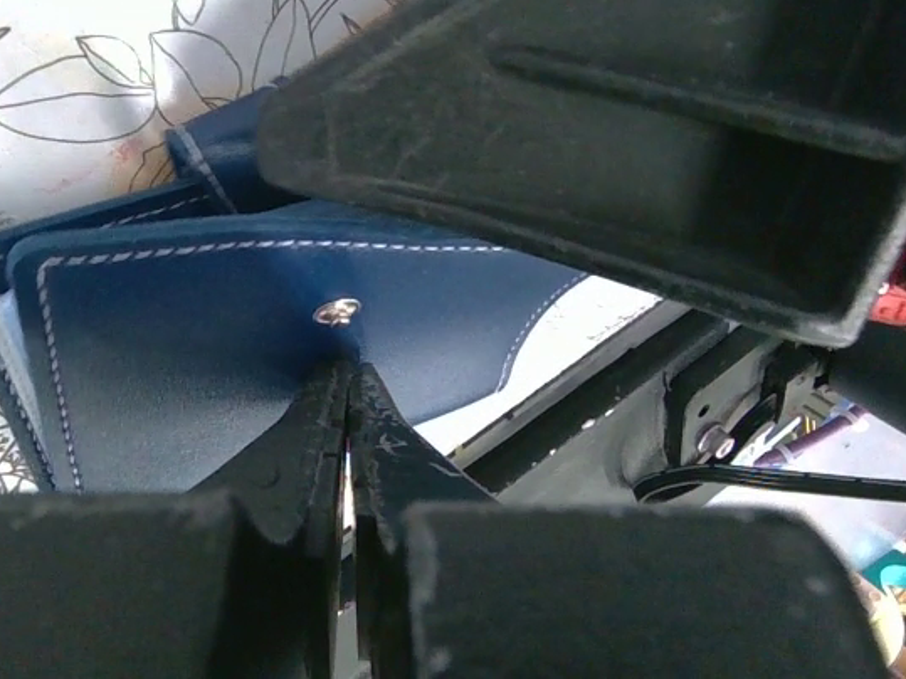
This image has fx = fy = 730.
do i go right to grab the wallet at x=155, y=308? No
